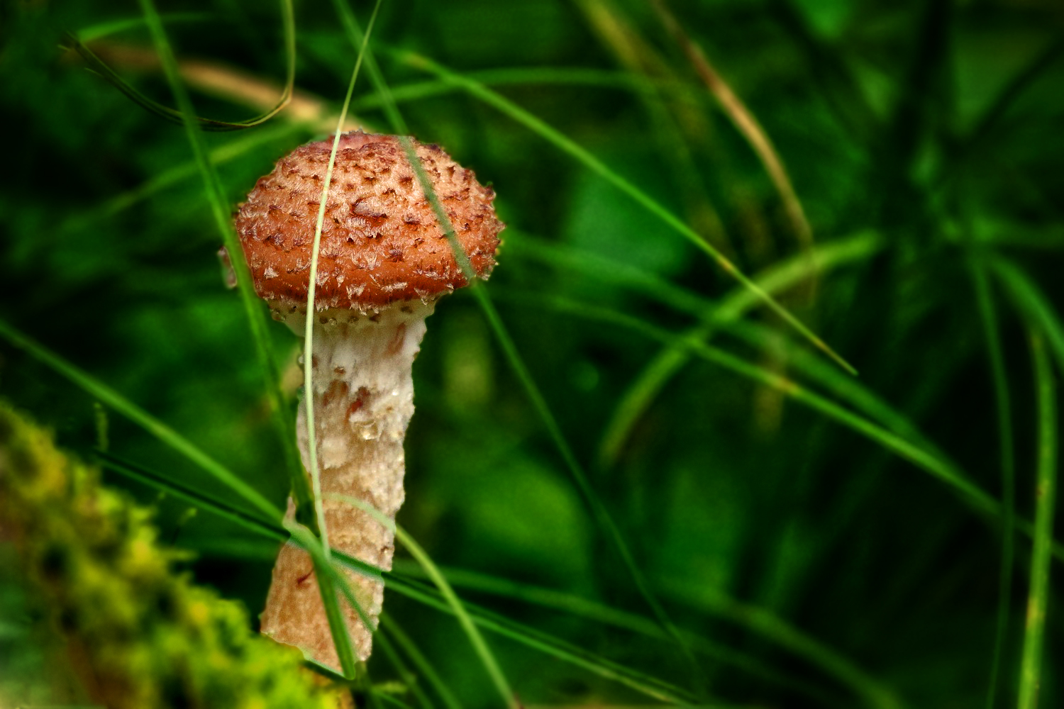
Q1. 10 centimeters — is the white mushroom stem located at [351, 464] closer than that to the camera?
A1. no

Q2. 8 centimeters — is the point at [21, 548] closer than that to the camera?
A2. no

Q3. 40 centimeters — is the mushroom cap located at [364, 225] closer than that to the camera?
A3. yes

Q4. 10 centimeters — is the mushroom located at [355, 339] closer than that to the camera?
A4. no

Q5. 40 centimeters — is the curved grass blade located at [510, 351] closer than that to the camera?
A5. yes

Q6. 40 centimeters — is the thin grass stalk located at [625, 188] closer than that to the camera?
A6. yes

